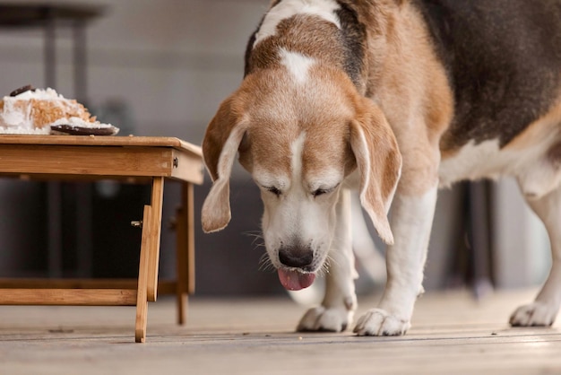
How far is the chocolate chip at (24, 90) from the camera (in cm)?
481.6
